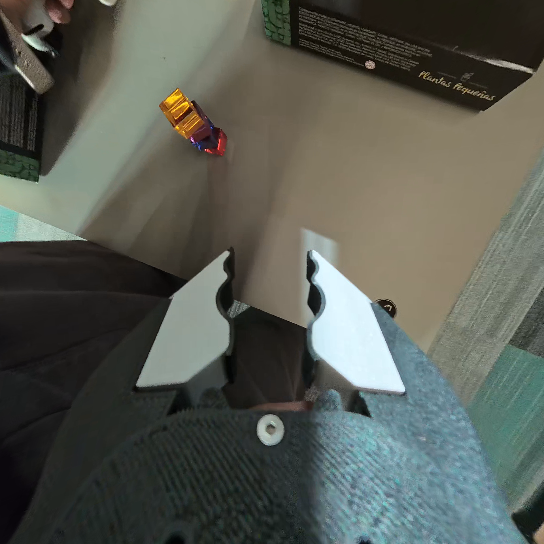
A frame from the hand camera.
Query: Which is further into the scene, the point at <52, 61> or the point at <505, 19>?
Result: the point at <52, 61>
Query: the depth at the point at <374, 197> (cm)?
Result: 28.6 cm
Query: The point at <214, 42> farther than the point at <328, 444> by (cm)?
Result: 23.2 cm
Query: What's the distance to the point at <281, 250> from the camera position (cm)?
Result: 31.2 cm
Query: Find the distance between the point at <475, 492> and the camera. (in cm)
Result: 4.4 cm
